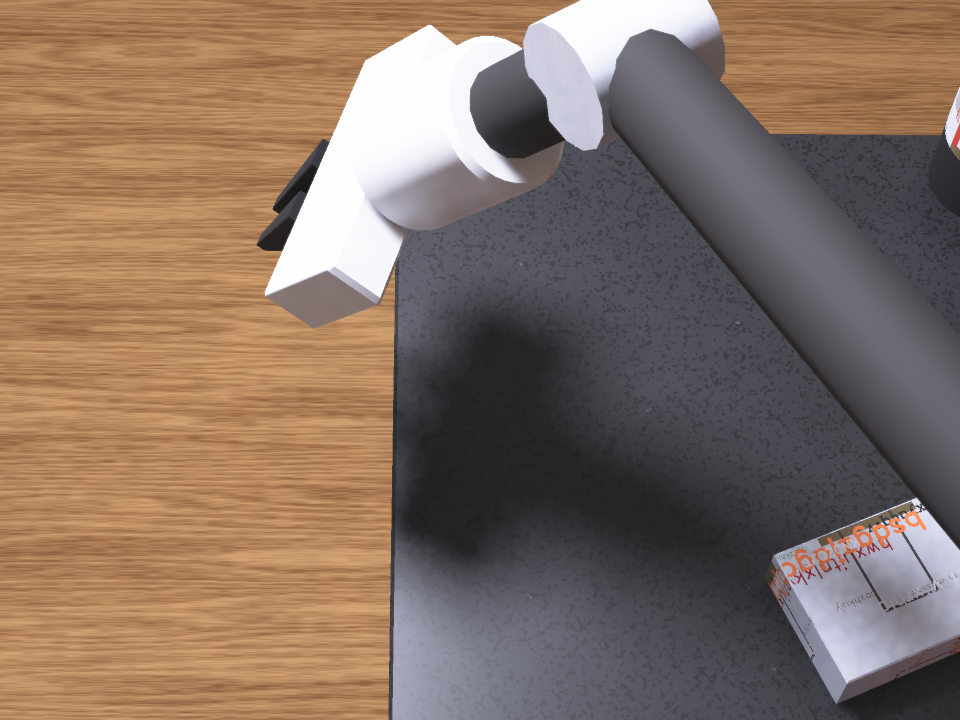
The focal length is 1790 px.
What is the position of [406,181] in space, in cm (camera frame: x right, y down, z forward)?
(-3.0, -7.4, 73.9)

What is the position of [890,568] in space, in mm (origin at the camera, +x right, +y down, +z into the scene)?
(197, 100, 859)

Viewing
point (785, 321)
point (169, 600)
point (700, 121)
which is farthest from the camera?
point (169, 600)

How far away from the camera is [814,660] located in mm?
858

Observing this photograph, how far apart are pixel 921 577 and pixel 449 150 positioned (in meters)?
0.325

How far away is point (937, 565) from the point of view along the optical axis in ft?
2.823

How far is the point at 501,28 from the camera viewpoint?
2.312 m

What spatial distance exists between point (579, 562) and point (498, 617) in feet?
0.165

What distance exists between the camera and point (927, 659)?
33.58 inches

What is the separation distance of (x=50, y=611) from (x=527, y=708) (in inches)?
44.47

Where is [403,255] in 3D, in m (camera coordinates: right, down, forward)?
(-0.042, -0.057, 0.981)

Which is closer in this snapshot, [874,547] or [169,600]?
[874,547]

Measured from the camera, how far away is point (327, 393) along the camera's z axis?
2.016 meters

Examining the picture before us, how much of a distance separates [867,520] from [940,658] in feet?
0.243

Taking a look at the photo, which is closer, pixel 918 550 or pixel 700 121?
pixel 700 121

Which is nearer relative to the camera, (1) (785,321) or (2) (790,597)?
(1) (785,321)

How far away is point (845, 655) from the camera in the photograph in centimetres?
83.5

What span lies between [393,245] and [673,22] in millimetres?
174

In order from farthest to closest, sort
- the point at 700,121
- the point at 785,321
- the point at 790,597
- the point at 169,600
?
the point at 169,600
the point at 790,597
the point at 700,121
the point at 785,321

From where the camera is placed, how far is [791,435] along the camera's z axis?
92.8 cm

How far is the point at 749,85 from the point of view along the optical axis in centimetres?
227.3

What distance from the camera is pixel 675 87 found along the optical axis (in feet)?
2.039

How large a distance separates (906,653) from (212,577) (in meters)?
1.166
